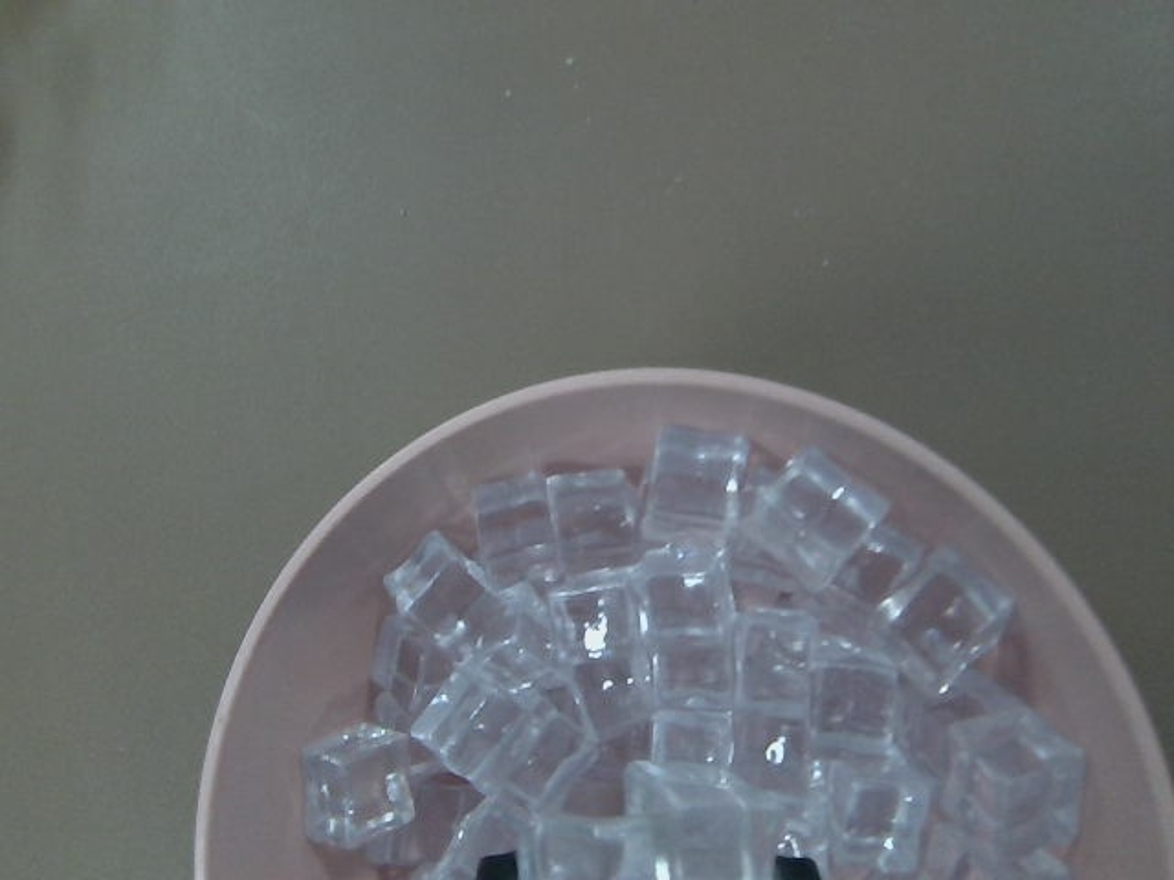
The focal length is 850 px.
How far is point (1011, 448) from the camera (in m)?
0.258
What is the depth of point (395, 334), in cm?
30.9
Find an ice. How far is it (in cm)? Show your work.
Location: (356, 769)
Opposite edges: (304, 789), (407, 783)
Size in pixels = sqrt((407 - 304)^2 + (789 - 783)^2) = 103 px
Real size: about 2.5 cm
Depth = focal length * real size / size in pixels = 850 * 2.5 / 103 = 20.6 cm
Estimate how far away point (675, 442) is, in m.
0.205
